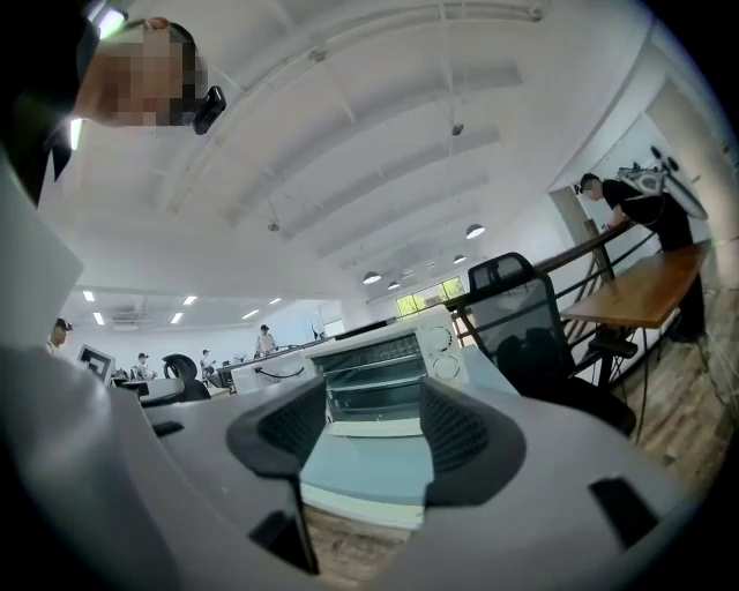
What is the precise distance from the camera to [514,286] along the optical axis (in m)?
0.740

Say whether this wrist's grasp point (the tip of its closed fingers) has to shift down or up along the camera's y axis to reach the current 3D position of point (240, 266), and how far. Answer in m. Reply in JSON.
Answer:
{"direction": "up", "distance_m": 0.543}

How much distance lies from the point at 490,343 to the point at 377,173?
137.07 inches

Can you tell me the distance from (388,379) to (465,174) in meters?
4.719

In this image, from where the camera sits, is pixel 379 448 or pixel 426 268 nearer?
pixel 379 448

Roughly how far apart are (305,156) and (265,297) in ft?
8.758

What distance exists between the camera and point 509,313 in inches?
28.46

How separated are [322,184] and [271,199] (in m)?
0.972

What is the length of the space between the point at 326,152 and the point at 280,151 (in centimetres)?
67.2

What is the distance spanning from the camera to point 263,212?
287.5cm

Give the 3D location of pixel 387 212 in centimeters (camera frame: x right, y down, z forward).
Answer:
(48.5, -196.6, 408.4)

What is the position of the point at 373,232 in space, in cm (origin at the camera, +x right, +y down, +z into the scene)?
(15.3, -159.6, 451.7)

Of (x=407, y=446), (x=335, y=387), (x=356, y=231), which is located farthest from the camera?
(x=356, y=231)

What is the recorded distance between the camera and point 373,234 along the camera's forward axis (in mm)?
4694

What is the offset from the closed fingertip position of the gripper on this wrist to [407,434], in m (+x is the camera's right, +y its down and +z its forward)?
(0.094, 0.265, 0.213)

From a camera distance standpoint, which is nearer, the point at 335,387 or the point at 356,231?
the point at 335,387

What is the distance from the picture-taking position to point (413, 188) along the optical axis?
11.549 feet

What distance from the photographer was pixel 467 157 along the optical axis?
112.33 inches

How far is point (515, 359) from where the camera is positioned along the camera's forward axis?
2.125ft

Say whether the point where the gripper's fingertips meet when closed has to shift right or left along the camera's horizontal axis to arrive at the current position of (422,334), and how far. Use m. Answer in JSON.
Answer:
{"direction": "right", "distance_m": 0.119}

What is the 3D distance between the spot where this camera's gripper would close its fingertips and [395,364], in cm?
33.1

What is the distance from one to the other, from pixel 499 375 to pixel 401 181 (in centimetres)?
384.3

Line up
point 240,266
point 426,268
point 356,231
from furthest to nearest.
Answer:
point 426,268
point 356,231
point 240,266

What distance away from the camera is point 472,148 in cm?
265.0

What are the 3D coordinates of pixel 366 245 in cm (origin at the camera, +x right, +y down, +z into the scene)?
(-3.7, -138.9, 505.2)

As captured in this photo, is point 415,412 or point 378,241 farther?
point 378,241

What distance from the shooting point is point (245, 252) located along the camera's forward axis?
2972 mm
